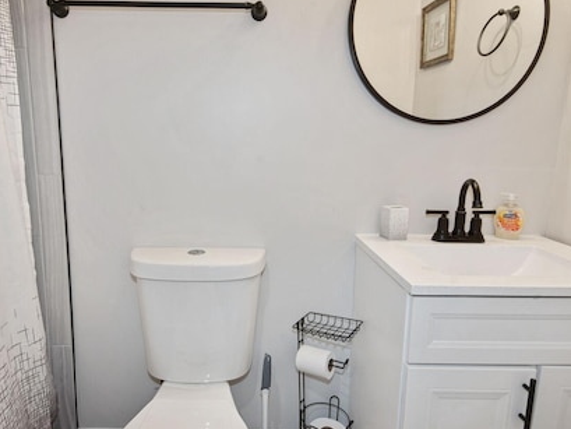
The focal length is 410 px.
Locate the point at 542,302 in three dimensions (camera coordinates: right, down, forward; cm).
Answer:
(55, 19, 94)

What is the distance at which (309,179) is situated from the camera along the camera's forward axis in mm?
1350

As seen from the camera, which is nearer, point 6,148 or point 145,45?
point 6,148

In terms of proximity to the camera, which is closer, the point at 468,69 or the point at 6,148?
the point at 6,148

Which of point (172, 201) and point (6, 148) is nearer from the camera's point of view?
point (6, 148)

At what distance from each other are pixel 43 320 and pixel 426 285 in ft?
4.07

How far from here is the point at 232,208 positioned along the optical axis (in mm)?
1340

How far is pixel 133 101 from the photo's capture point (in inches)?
49.2

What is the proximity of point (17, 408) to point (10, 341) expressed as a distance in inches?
8.2

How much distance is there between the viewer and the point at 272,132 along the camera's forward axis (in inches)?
51.7

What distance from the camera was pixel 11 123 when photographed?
3.52 ft

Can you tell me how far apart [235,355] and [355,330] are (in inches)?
15.4

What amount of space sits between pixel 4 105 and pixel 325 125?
3.10 feet

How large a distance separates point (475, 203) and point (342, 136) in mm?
449

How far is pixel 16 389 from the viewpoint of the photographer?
1.07 meters

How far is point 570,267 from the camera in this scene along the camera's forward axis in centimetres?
118

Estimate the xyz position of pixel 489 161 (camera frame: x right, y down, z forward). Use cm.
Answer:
(65, -17, 140)

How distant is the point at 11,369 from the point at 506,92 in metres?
1.68

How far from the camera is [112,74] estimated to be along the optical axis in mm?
1230

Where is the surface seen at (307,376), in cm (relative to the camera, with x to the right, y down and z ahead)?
(7, 58, 146)

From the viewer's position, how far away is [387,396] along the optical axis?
3.46 ft
